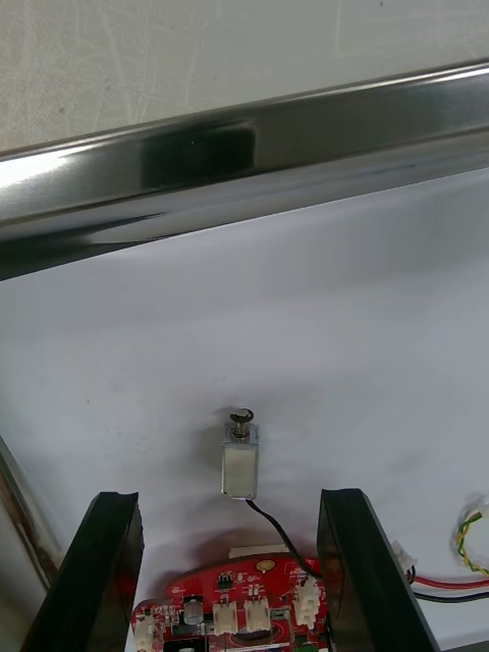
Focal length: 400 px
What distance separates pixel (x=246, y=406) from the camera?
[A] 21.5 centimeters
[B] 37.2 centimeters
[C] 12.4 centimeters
C
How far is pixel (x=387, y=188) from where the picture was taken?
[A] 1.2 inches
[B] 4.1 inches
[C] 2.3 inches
B
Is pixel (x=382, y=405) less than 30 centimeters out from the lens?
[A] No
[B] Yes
B
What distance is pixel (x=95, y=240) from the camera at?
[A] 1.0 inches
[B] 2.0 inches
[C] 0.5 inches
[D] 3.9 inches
D
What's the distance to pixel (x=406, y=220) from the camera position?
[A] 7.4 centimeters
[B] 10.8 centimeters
B
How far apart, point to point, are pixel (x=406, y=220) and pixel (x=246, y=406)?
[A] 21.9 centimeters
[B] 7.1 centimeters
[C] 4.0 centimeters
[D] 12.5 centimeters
B
